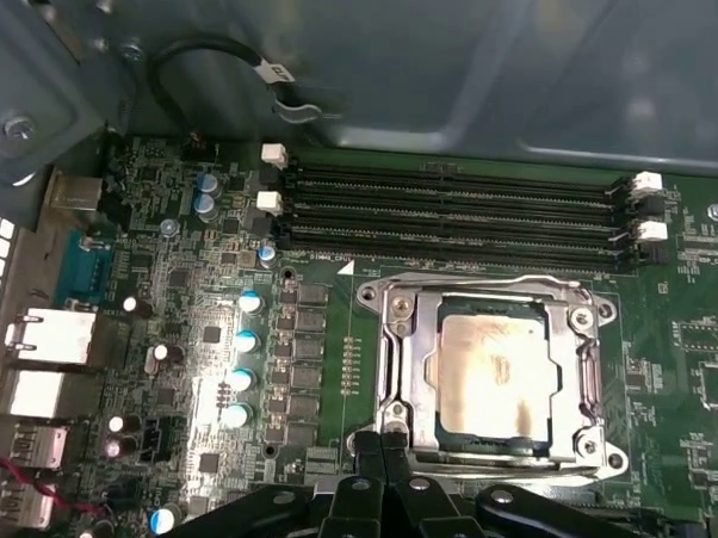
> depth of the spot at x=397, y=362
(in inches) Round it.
7 inches
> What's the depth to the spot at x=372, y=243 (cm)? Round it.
19 centimeters
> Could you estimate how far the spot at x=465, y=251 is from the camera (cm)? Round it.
19 centimeters
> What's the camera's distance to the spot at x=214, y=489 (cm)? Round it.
17 centimeters
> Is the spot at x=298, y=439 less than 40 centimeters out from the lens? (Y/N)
Y
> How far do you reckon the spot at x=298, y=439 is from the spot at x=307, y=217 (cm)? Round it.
8 centimeters
